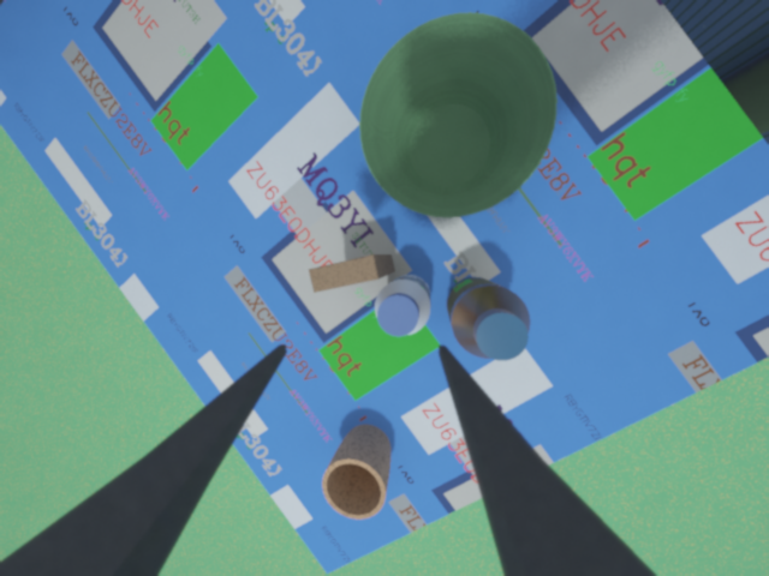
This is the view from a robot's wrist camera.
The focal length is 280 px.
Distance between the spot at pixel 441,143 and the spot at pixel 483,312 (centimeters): 17.8
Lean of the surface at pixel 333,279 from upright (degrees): 90
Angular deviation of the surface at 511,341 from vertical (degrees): 90
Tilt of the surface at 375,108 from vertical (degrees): 33
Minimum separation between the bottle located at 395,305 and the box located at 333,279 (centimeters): 0.7
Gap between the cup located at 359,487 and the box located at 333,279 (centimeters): 16.2
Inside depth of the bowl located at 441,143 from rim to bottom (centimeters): 5.4
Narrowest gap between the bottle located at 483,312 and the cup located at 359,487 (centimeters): 14.6
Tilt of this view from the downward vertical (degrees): 12
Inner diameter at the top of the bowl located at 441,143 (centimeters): 14.6
